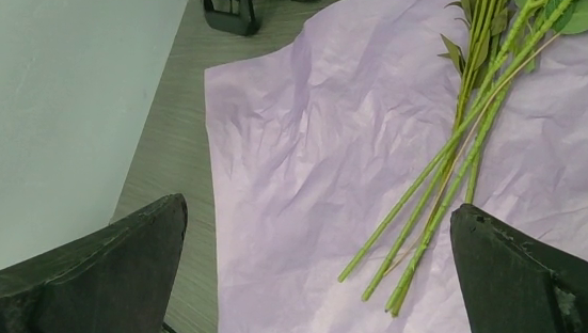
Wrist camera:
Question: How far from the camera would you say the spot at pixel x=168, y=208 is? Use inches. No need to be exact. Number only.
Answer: 5

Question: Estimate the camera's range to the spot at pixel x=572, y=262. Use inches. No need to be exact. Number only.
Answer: 4

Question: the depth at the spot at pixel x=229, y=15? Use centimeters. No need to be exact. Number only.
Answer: 65

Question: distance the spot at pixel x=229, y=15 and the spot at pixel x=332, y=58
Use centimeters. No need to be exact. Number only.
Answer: 23

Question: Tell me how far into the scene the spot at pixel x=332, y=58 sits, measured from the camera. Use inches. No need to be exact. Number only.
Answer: 19

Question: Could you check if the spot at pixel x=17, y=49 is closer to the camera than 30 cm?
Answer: No

